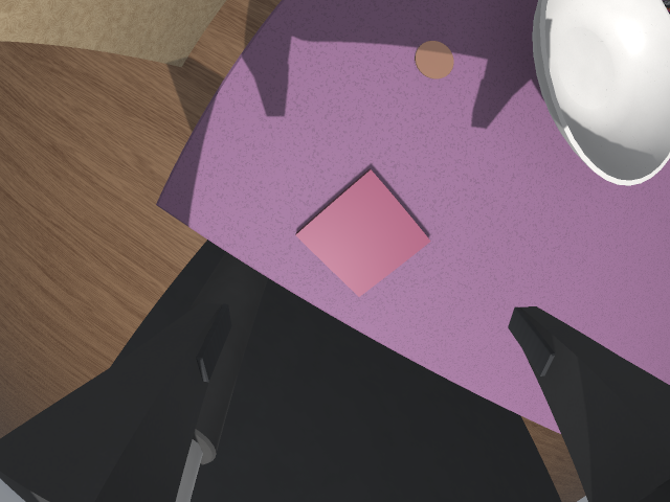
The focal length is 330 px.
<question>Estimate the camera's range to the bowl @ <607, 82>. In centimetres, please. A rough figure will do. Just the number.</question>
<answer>14</answer>
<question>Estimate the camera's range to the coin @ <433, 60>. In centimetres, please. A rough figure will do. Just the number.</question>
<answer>14</answer>
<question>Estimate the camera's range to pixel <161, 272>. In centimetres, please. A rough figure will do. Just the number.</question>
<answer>97</answer>
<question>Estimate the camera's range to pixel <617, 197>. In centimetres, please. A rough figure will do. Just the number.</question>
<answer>17</answer>
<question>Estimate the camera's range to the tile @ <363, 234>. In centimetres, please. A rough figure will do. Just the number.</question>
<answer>18</answer>
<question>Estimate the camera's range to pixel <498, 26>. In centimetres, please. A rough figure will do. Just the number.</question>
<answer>13</answer>
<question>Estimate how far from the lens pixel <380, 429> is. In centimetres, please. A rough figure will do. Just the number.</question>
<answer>56</answer>
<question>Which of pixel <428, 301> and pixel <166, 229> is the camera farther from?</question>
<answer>pixel <166, 229></answer>
